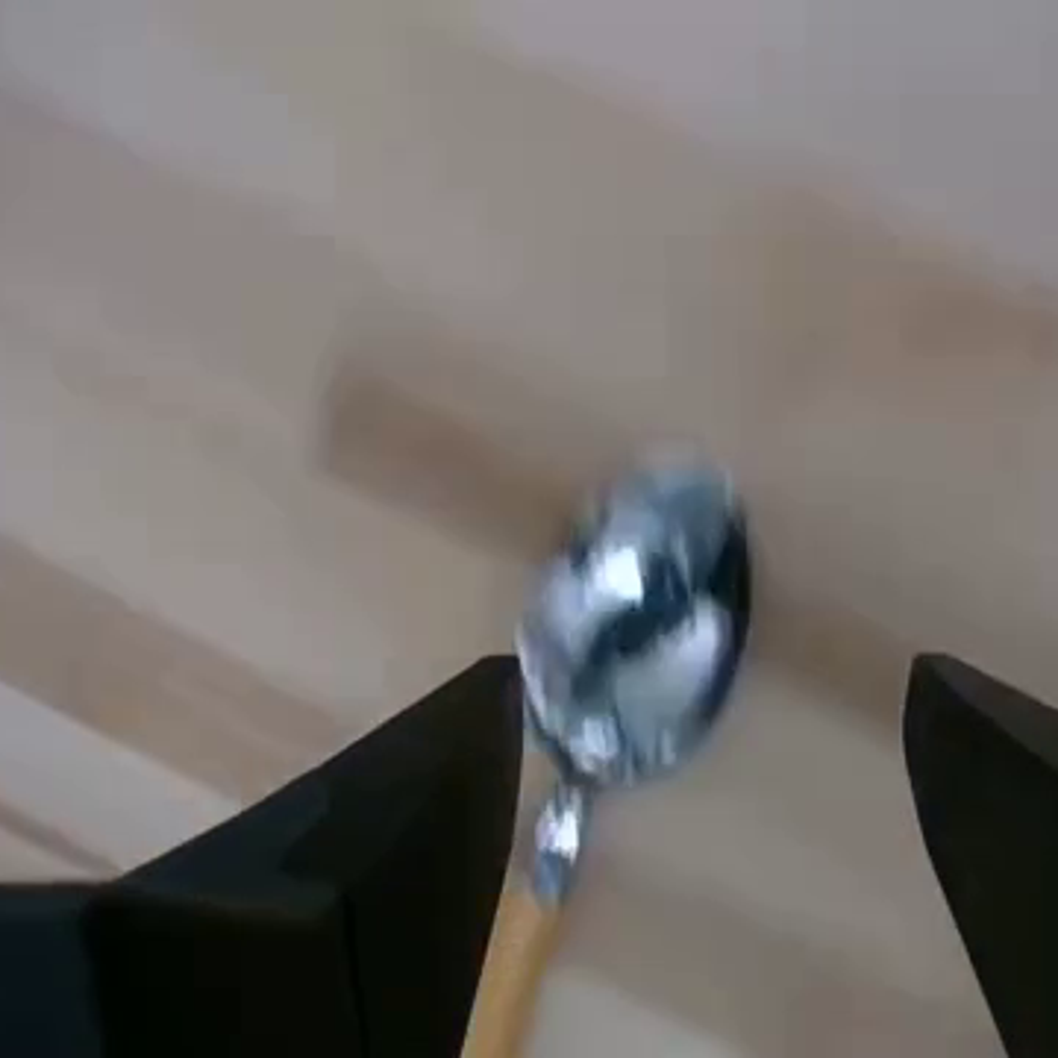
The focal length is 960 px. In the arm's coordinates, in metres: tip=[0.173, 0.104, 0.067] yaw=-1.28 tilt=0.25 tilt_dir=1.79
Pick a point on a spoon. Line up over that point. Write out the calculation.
Spoon: pixel (633, 627)
Going straight down, the gripper lands at: (790, 505)
Gap right in the image ≈ -0.027 m
Gap up in the image ≈ -0.023 m
Image right, in the arm's axes = (cos(yaw), sin(yaw)) = (cos(-1.28), sin(-1.28)) = (0.287, -0.958)
Image up, in the arm's axes = (-sin(yaw), cos(yaw)) = (0.958, 0.287)
Move = gap right * image right + gap up * image up = -0.027 * (0.287, -0.958) + (-0.023) * (0.958, 0.287) = (-0.030, 0.019) m
Target = tip + move = (0.173, 0.104) + (-0.030, 0.019) = (0.143, 0.123) m
Length of the move = sqrt((-0.030)^2 + 0.019^2) = 0.036 m
Lined up before the move (within 0.02 m)? 0.036 >= 0.02, so no
